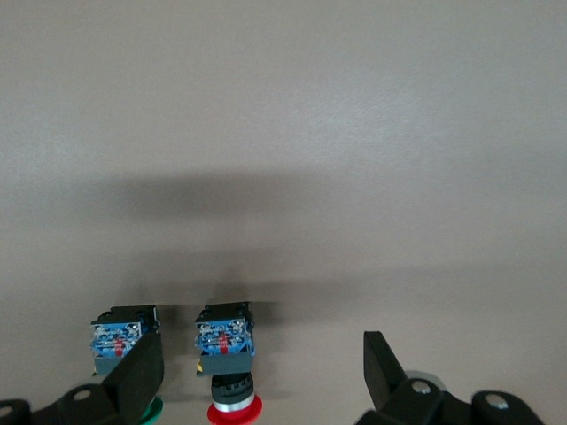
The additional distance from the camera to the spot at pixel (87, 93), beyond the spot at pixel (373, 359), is 9.8cm.
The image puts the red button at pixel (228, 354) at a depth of 22.9cm.
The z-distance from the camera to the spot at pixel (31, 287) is 25.3cm.
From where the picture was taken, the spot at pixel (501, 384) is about 25.9cm away.
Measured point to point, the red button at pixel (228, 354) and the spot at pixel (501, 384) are 20.9cm apart.
